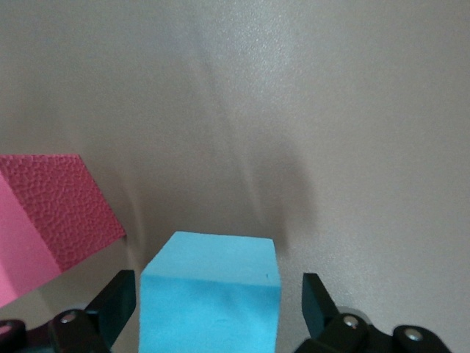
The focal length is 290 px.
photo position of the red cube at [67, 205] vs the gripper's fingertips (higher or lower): higher
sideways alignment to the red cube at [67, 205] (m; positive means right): -0.077
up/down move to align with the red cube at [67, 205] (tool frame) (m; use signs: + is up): 0.050
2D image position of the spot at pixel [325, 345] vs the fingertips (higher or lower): lower
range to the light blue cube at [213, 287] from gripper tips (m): 0.046
